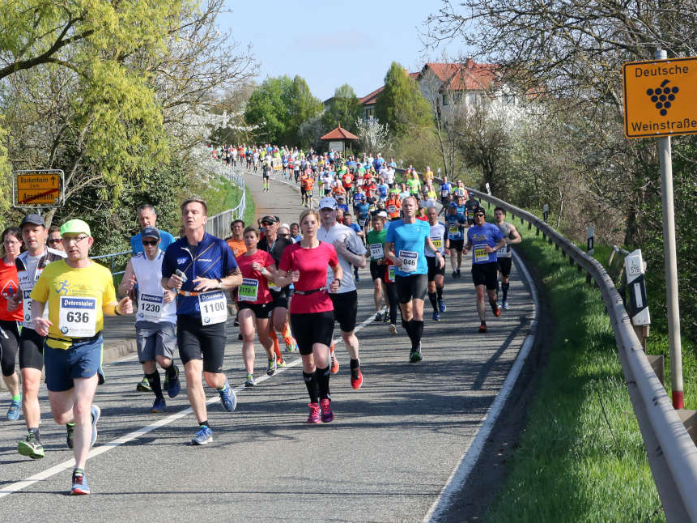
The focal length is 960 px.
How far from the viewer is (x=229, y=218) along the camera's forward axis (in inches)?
1513

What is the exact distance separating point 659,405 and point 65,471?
180 inches

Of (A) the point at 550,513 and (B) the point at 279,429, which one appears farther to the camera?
(B) the point at 279,429

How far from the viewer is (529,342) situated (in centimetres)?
1406

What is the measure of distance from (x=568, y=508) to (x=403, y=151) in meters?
72.4

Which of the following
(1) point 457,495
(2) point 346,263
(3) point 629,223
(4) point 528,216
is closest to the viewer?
(1) point 457,495

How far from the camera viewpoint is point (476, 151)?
58.0m

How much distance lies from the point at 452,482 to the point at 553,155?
39.9 m

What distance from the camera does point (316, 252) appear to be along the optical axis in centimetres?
935

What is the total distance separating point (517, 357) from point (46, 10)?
13.9m

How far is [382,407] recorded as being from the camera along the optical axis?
9.80m

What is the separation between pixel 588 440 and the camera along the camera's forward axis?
698 cm

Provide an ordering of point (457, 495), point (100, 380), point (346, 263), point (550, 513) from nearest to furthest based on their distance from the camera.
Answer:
point (550, 513) → point (457, 495) → point (100, 380) → point (346, 263)

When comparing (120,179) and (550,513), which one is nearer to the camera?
(550,513)

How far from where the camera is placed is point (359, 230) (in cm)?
2593

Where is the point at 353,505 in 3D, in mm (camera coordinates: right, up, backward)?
(32, -1596, -6291)

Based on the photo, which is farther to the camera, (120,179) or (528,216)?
(528,216)

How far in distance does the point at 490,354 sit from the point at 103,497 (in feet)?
24.6

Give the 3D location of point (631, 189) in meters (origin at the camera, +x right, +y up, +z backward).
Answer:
(5.68, 1.44, -19.49)

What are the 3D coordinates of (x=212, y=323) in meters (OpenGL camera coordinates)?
(-1.20, -0.55, -8.45)

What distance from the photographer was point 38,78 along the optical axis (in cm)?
2786

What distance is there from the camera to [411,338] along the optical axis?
12700mm

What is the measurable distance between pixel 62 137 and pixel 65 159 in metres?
2.69
